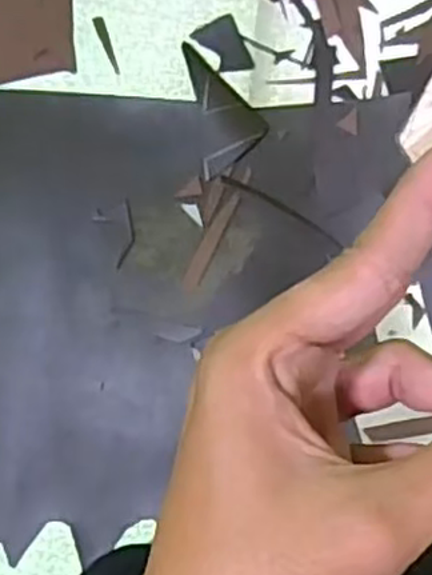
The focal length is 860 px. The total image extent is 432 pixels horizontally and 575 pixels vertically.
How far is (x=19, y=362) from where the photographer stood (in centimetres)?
64.3

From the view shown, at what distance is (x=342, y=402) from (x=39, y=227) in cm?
42.3

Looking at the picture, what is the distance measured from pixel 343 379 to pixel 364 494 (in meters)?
0.062

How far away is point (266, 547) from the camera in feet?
0.672

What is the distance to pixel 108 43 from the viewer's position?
656 mm

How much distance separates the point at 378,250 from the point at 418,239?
1.2cm

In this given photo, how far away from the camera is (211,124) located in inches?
25.18

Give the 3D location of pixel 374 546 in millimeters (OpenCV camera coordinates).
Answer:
(38, 61, 200)

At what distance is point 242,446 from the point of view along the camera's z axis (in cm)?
21.8

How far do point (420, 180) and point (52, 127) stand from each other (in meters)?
0.466

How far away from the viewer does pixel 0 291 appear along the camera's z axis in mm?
642

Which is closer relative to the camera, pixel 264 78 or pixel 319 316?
pixel 319 316

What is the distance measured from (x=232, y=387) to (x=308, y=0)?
49.6 cm

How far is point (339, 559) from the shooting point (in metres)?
0.200

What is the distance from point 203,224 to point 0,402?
0.201 meters

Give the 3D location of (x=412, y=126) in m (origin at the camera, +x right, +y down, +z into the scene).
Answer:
(0.055, -0.045, 0.241)

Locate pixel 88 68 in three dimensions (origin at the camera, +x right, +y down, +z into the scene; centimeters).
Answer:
(-9.4, -16.1, 65.3)

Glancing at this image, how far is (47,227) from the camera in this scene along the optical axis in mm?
642

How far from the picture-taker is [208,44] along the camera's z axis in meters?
0.653
